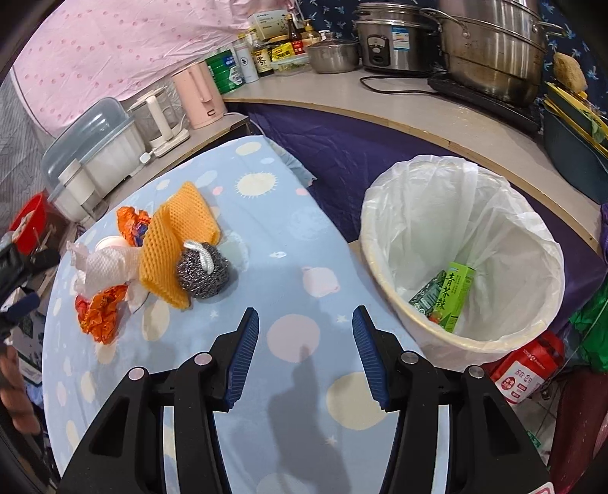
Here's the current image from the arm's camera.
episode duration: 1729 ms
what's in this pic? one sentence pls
A robot gripper over a blue spotted tablecloth with crumpled wrappers, an orange cloth and a metal scrubber on it, next to a lined trash bin in a kitchen.
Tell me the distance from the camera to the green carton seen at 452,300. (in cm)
The green carton seen at 452,300 sits about 32.9 centimetres away.
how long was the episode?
The episode lasted 1729 ms.
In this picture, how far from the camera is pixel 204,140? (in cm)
60.0 centimetres from the camera.
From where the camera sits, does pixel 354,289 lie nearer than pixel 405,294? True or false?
True.
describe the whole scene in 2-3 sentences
Two black gripper fingers reach over a table with a light blue spotted cover, where an orange textured cloth, a steel wool scrubber and some crumpled orange and white trash sit on the left. To the right is a bin with a white liner holding green packaging. Behind them a curved counter holds bottles, a pink pitcher-like item, a cooker and a big steel pot.
